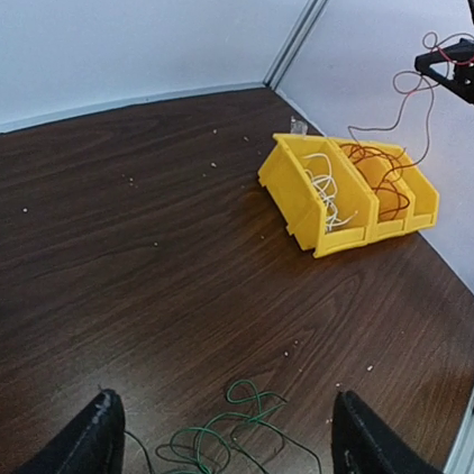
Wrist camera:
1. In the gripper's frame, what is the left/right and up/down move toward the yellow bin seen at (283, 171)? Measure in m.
right by 0.077 m, then down by 0.071 m
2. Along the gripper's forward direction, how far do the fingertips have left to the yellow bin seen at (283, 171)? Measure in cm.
roughly 43.6 cm
